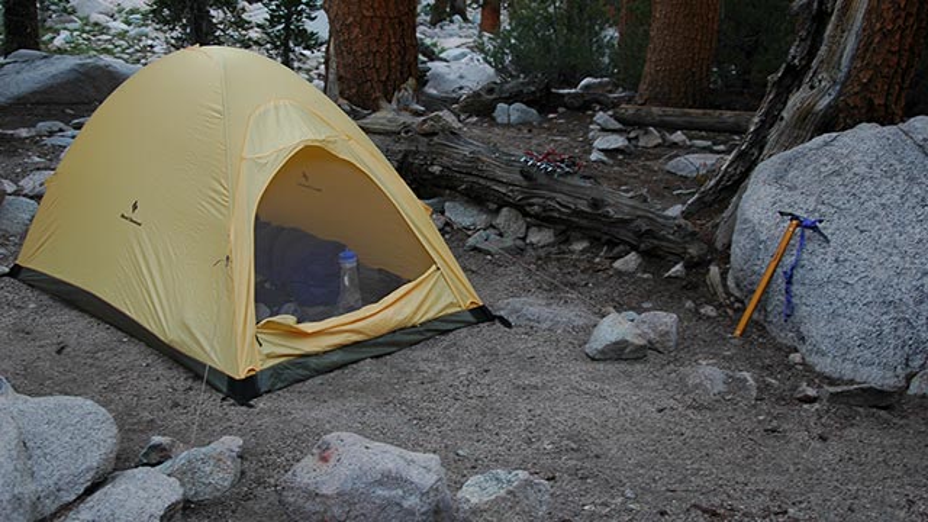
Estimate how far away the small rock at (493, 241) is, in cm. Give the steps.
Edges: (469, 237), (520, 247)
True size: about 35.9 cm
Apparent size = sqrt((520 - 469)^2 + (247 - 237)^2) = 52 px
Focal length: about 940 px
Depth = focal length * true size / apparent size = 940 * 35.9 / 52 = 649.0 cm
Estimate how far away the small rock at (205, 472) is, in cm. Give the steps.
Edges: (160, 471), (243, 441)
True size: about 32.8 cm
Apparent size = sqrt((243 - 160)^2 + (471 - 441)^2) = 88 px
Depth = focal length * true size / apparent size = 940 * 32.8 / 88 = 350.4 cm
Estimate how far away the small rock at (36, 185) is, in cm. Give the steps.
Edges: (21, 193), (54, 172)
True size: about 29.1 cm
Apparent size = sqrt((54 - 21)^2 + (193 - 172)^2) = 39 px
Depth = focal length * true size / apparent size = 940 * 29.1 / 39 = 701.4 cm
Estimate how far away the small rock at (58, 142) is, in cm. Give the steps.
Edges: (43, 140), (72, 142)
True size: about 25.3 cm
Apparent size = sqrt((72 - 43)^2 + (142 - 140)^2) = 29 px
Depth = focal length * true size / apparent size = 940 * 25.3 / 29 = 820.1 cm
